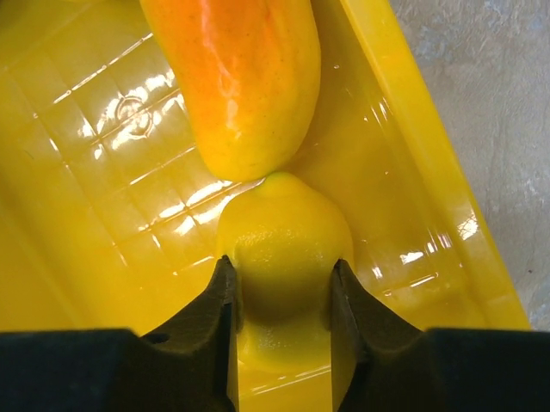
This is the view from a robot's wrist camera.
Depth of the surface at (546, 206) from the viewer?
Its depth is about 16.2 cm.
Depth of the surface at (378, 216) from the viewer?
Its depth is about 17.9 cm.
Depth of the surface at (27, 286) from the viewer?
Its depth is about 22.2 cm.
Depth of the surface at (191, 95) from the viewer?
Its depth is about 14.4 cm.
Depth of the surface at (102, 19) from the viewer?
Its depth is about 18.4 cm.
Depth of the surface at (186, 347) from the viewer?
Its depth is about 6.9 cm.
